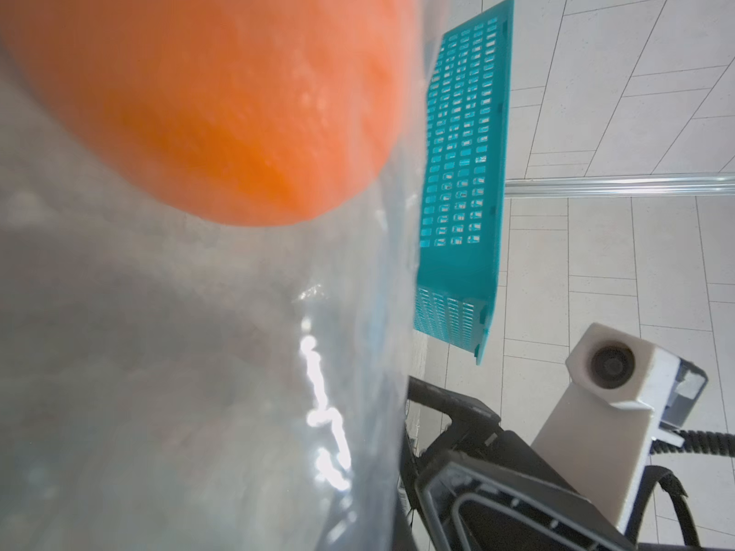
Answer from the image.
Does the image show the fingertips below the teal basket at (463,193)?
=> yes
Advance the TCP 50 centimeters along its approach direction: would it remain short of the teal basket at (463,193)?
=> no
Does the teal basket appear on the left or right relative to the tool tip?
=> right
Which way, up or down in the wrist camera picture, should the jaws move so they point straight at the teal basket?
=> up
